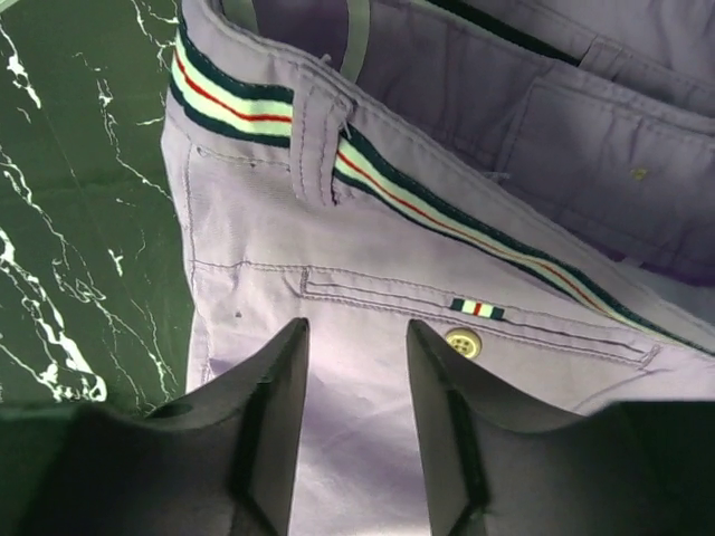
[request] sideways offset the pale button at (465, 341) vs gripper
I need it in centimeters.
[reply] Best guess: 4.1 cm to the right.
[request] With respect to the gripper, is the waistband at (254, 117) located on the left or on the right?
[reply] Left, no doubt.
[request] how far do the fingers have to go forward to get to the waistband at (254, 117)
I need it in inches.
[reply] The waistband at (254, 117): 1.4 in.
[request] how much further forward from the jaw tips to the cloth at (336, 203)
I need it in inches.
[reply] The cloth at (336, 203) is 1.4 in ahead.
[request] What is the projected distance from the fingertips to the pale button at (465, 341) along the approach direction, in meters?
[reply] Close to 0.005 m.
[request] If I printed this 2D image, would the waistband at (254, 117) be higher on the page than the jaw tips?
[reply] Yes.
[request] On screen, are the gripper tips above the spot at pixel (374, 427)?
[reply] Yes.
